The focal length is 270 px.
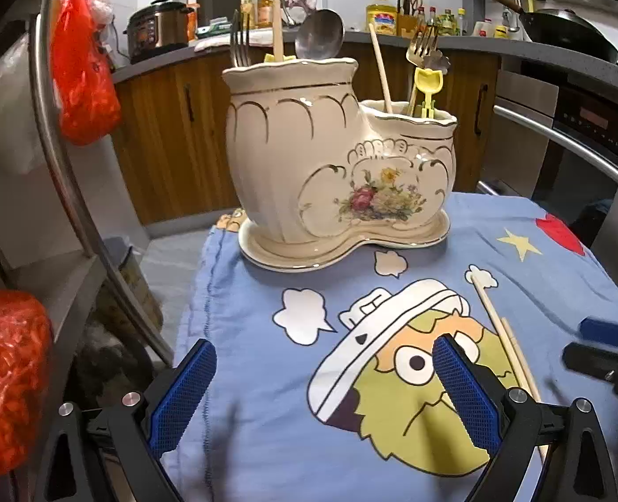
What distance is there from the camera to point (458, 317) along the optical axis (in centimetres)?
16.9

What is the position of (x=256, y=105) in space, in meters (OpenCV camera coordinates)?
(-0.029, -0.078, 0.130)

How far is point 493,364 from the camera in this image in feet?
0.446

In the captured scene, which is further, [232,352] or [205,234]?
[205,234]

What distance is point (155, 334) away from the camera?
0.480 meters

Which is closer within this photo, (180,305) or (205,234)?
(180,305)

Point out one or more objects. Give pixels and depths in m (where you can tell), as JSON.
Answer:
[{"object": "gold fork", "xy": [423, 50], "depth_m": 0.188}, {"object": "cream ceramic utensil holder", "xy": [339, 171], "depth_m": 0.152}, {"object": "chopstick", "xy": [381, 67], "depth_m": 0.194}, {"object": "blue cartoon-print cloth", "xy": [555, 291], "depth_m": 0.172}, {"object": "spoon", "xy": [320, 34], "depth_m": 0.145}, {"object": "red plastic bag", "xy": [82, 65]}]

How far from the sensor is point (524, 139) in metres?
0.431

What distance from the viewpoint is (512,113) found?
40.8 centimetres

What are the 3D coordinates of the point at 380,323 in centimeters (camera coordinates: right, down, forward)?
(4.7, 4.8, 17.2)

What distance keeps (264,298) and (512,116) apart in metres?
0.609

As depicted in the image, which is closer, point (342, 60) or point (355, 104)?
point (342, 60)

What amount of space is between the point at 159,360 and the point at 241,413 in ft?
1.856

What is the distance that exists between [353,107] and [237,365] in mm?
170

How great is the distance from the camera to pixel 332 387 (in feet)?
0.458

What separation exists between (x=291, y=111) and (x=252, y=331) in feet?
0.442

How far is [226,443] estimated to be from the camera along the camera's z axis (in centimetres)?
11.2

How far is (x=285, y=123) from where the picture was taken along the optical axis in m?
0.132
